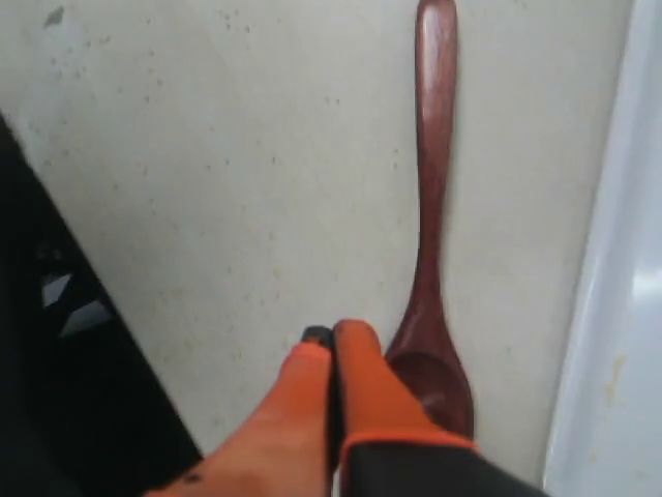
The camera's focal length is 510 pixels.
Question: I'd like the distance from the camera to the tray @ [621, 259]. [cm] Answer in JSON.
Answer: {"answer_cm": 18.5}

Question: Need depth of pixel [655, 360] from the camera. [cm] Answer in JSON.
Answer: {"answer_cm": 18.7}

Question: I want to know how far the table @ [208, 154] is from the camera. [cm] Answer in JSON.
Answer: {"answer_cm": 21.5}

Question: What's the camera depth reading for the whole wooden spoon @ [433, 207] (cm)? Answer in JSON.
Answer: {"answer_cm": 19.6}

